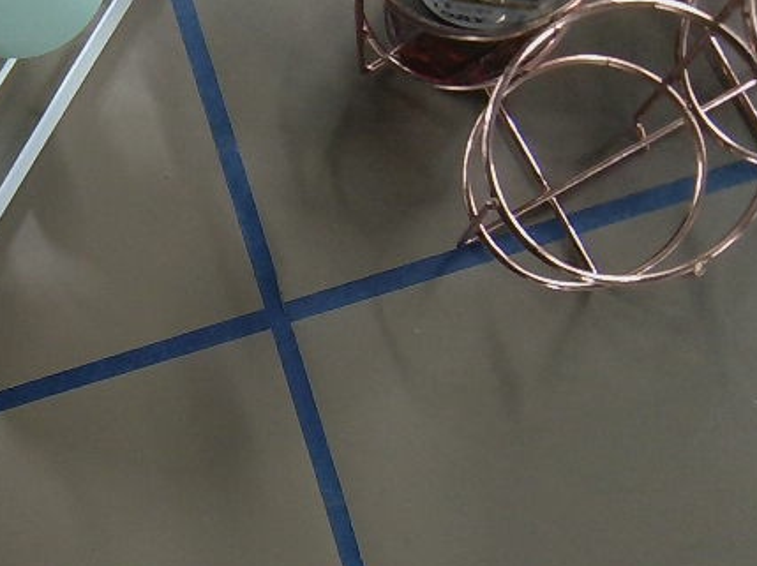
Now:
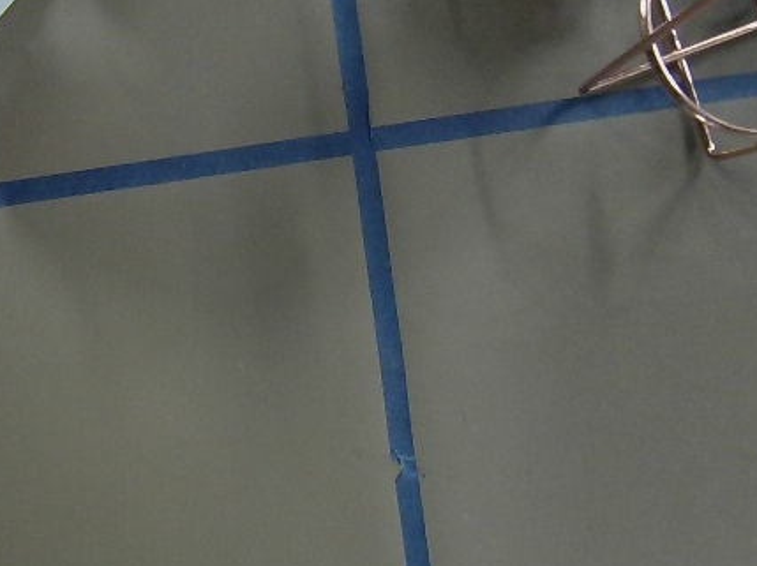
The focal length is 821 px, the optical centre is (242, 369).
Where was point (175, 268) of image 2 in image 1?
[139, 444]
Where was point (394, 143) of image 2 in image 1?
[305, 313]
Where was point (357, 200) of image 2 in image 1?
[281, 365]
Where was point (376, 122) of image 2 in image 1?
[287, 298]
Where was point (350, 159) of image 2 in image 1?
[270, 332]
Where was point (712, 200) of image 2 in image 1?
[605, 318]
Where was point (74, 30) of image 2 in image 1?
[31, 263]
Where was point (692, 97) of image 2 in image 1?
[569, 231]
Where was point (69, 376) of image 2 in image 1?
[68, 543]
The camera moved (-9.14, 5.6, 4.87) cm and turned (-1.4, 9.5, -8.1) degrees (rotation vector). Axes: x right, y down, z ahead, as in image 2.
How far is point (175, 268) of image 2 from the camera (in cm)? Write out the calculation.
Match in image 1: (139, 444)
Lens distortion: small
With the camera's turn undone = (139, 444) rotated by (1.4, -9.5, 8.1) degrees = (-11, 401)
Disparity in x = -11 - 175 = -186 px
Pixels from centre = -11 - 242 = -253 px
Depth = (focal length * move right - pixels from centre * move ahead) / disparity = (821 * (-9.14) - (-253) * 4.87) / (-186) = (-7503.94 - (-1232.11)) / (-186) = -6271.83 / (-186) = 33.7 cm
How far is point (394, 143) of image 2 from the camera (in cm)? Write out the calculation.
Match in image 1: (305, 313)
Lens distortion: small
With the camera's turn undone = (305, 313) rotated by (1.4, -9.5, 8.1) degrees = (178, 293)
Disparity in x = 178 - 394 = -216 px
Pixels from centre = 178 - 242 = -64 px
Depth = (focal length * move right - pixels from centre * move ahead) / disparity = (821 * (-9.14) - (-64) * 4.87) / (-216) = (-7503.94 - (-311.68)) / (-216) = -7192.26 / (-216) = 33.3 cm
